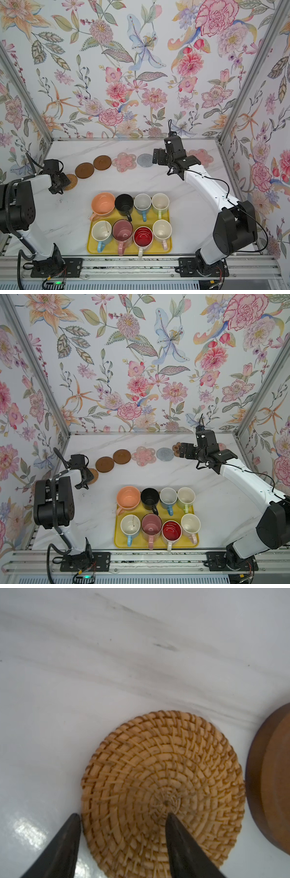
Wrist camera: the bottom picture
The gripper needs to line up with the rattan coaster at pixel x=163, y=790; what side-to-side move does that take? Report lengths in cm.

2.5 centimetres right

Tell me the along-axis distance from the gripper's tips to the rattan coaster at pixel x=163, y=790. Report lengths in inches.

Around 0.5 inches

